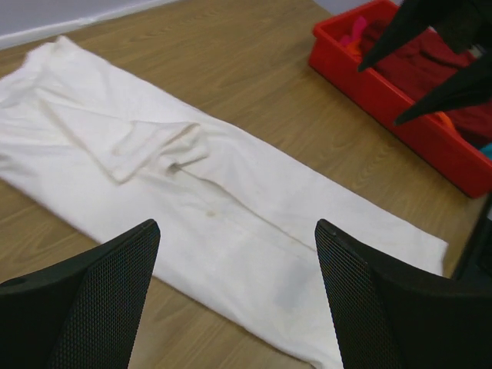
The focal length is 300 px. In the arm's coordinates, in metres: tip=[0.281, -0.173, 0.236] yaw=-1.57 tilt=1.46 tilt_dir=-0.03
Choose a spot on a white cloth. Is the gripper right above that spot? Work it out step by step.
White cloth: at (101, 146)
Where the gripper would land: (198, 313)
Offset right in the picture ≈ -0.142 m
Offset up in the picture ≈ 0.192 m
Picture right, in the arm's axes = (cos(yaw), sin(yaw)) = (cos(-1.57), sin(-1.57)) = (0.001, -1.000)
Picture up, in the arm's axes = (-sin(yaw), cos(yaw)) = (1.000, 0.001)
Move = offset right · picture right + offset up · picture up = -0.142 · (0.001, -1.000) + 0.192 · (1.000, 0.001) = (0.192, 0.142) m
New position = tip + move = (0.281, -0.173) + (0.192, 0.142) = (0.473, -0.031) m
Length of the move = √(0.192² + 0.142²) = 0.239 m
Lined up (within 0.02 m)? 0.239 ≥ 0.02, so no
